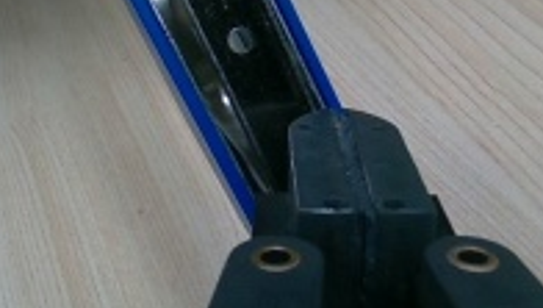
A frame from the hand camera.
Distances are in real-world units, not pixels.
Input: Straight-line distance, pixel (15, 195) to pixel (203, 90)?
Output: 12.7 centimetres.
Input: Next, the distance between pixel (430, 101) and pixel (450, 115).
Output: 0.8 centimetres.
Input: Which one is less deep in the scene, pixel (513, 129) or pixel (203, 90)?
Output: Pixel (203, 90).
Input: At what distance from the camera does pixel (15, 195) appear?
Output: 20.0 centimetres.
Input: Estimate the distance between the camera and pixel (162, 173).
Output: 19.9 centimetres.
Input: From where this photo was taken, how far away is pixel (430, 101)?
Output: 20.3 centimetres.
